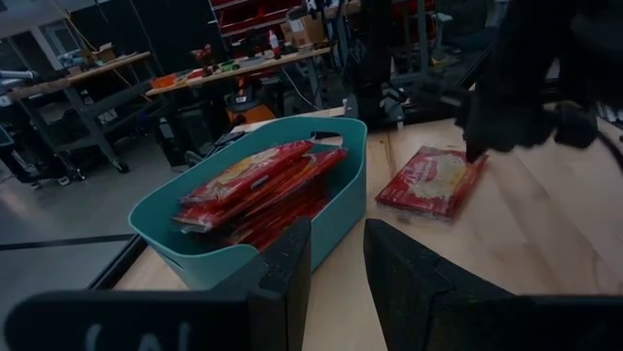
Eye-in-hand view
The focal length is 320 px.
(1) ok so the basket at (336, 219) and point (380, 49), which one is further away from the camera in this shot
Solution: Point (380, 49) is deeper.
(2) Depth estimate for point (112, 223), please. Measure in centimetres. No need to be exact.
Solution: 235 cm or so.
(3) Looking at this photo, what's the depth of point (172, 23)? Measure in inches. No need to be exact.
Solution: Around 147 in.
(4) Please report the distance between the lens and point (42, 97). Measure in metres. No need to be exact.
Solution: It's 3.07 m away.
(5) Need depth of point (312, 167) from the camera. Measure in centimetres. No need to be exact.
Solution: Somewhere near 39 cm.
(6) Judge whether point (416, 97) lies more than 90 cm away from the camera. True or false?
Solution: False.
